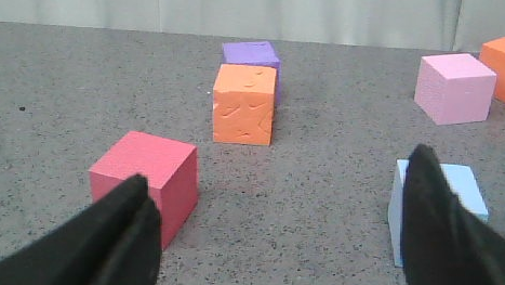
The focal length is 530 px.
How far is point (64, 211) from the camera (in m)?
0.447
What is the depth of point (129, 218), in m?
0.095
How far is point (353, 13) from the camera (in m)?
0.784
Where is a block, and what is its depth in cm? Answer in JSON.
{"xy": [168, 163], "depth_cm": 41.1}
